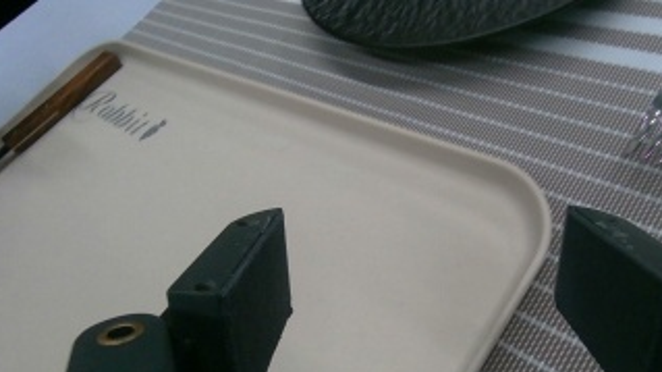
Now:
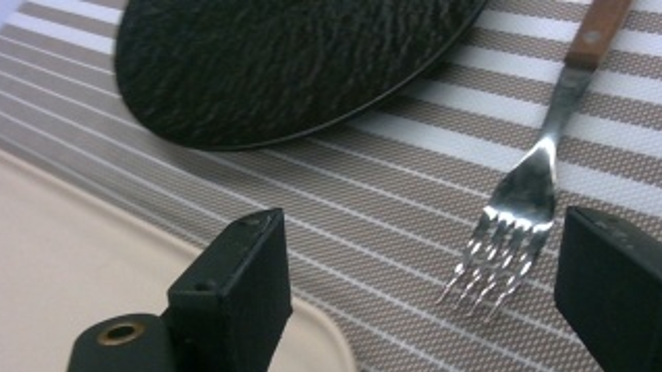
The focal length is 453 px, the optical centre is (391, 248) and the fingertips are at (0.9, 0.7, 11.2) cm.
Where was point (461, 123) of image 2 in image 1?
[625, 40]
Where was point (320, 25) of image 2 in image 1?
out of view
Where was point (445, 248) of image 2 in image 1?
[615, 132]
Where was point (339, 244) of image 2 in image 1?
[510, 130]
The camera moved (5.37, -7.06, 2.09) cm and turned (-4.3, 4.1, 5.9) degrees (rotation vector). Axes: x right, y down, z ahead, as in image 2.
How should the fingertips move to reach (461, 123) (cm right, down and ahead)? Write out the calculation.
Same point in image 1: (625, 40)
Lens distortion: small
Corrected for the turn = (625, 40) rotated by (4.3, -4.1, -5.9) degrees = (570, -17)
Parallax in y = -17 - 123 = -140 px
Pixels from centre = -17 - 248 = -265 px
Depth = (focal length * move down - pixels from centre * move ahead) / parallax = (453 * (-7.06) - (-265) * 2.09) / (-140) = (-3198.18 - (-553.85)) / (-140) = -2644.33 / (-140) = 18.9 cm
Right of the camera = (x - centre x) * depth / focal length = (461 - 391) * 18.9 / 453 = 2.9 cm
Down from the camera = (y - centre y) * depth / focal length = (123 - 248) * 18.9 / 453 = -5.2 cm
Offset = (right, down, depth) - fingertips = (2.9, -5.2, 18.9) - (0.9, 0.7, 11.2) = (2.0, -5.9, 7.7) cm
Between the fingers? no
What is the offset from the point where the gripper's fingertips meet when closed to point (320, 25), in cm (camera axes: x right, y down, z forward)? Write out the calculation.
Same point in image 1: out of view, so can't triangulate
Depth by eye ~ 21.9 cm
Right of the camera = (x - centre x) * depth / focal length = (320 - 391) * 21.9 / 453 = -3.4 cm
Down from the camera = (y - centre y) * depth / focal length = (25 - 248) * 21.9 / 453 = -10.8 cm
Offset = (right, down, depth) - fingertips = (-3.4, -10.8, 21.9) - (0.9, 0.7, 11.2) = (-4.3, -11.5, 10.7) cm
Between the fingers? no
